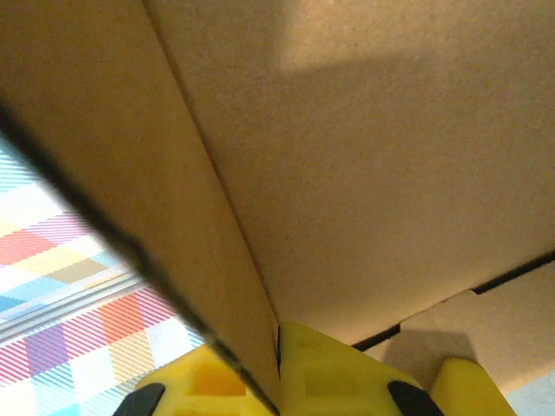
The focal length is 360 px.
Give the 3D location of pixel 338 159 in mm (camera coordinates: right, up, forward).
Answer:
(13, 10, 76)

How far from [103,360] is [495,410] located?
822 millimetres

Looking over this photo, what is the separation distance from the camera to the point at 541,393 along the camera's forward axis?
22.7 cm

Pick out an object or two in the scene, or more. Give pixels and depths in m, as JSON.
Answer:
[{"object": "broad panel", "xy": [383, 153], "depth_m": 0.080}]

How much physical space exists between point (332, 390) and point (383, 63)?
0.208ft

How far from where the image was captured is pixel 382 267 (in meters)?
0.110

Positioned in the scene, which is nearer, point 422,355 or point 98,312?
point 422,355

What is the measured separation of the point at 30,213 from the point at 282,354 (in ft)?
1.750

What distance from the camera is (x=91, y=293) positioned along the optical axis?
802mm

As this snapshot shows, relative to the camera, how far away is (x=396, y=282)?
0.119 m

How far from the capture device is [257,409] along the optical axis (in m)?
0.057

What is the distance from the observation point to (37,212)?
19.07 inches

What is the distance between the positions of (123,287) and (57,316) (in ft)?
0.537

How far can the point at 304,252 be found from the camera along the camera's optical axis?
9.0 centimetres

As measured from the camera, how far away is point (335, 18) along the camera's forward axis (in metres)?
0.058

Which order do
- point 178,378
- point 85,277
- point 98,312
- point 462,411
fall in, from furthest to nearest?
point 98,312
point 85,277
point 462,411
point 178,378

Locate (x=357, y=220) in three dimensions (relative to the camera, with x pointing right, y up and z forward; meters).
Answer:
(0.020, -0.003, 0.091)

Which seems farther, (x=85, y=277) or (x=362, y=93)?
(x=85, y=277)
